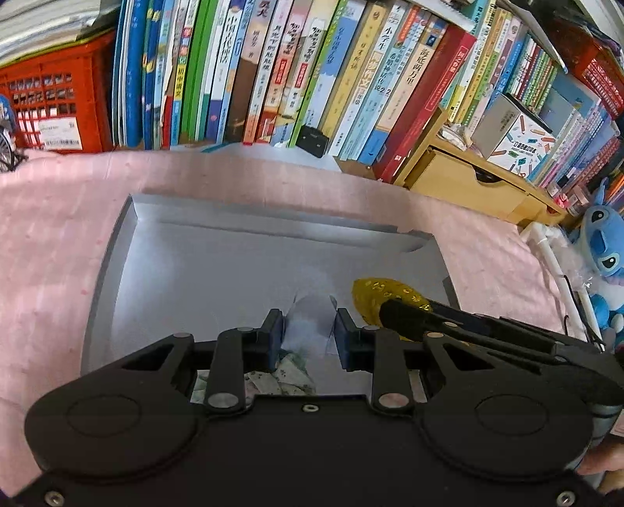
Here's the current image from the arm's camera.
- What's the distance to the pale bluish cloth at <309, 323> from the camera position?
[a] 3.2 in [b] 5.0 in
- b
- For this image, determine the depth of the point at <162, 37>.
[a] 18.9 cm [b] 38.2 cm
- a
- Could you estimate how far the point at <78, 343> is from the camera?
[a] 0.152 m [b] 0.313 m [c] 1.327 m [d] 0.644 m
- a
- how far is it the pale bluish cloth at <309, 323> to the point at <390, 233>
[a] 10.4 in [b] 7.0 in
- b
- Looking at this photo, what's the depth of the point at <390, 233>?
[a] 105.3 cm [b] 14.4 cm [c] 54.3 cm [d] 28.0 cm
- d
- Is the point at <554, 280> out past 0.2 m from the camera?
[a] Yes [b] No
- a
